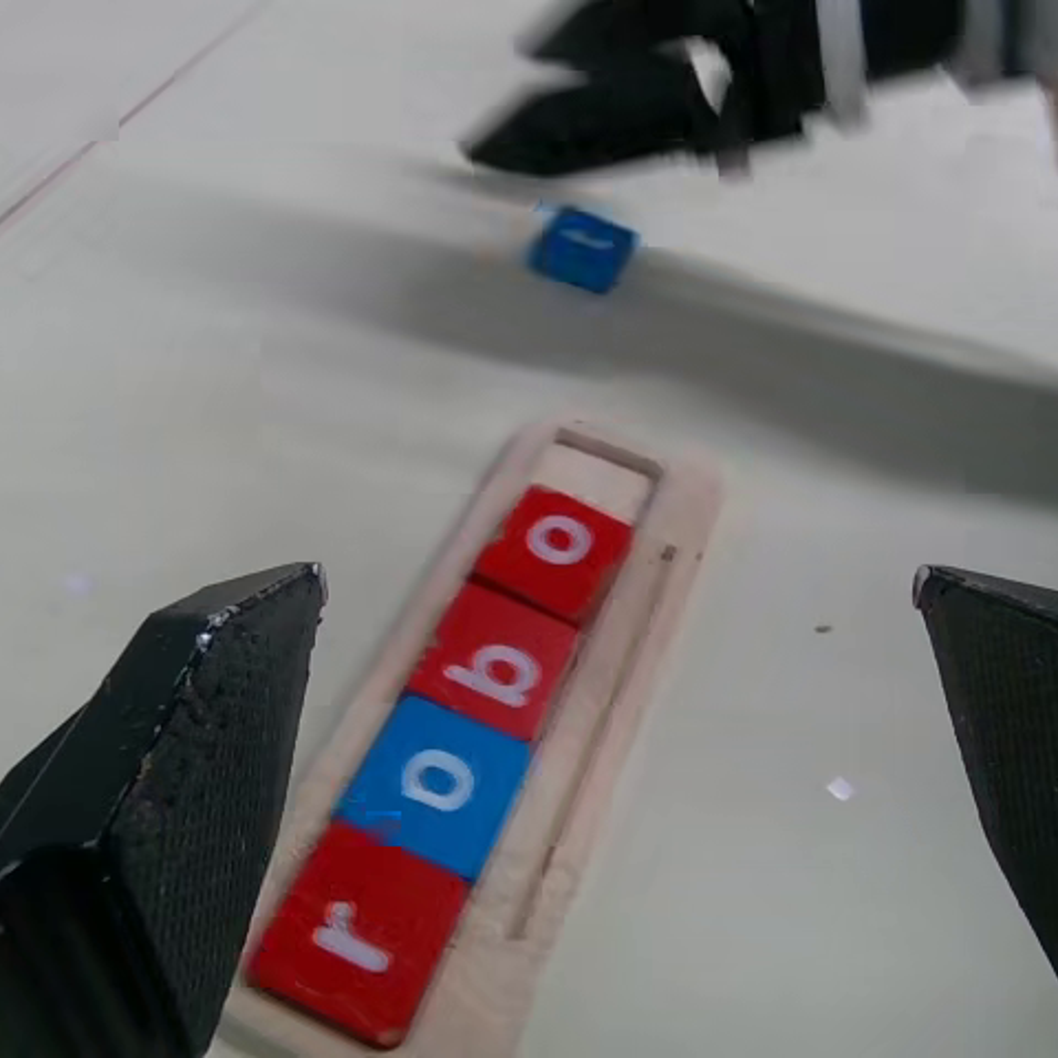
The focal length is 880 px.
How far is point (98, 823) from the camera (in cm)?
5.8
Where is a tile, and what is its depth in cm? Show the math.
Position in the image: (437, 781)
Edge pixels: (369, 753), (505, 815)
Size in the image = √((505 - 369)² + (815 - 753)²) = 149 px
True size ≈ 3.1 cm
Depth = focal length × true size / size in the image = 880 × 3.1 / 149 = 18.3 cm
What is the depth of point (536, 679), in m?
0.197
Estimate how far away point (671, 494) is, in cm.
24.3
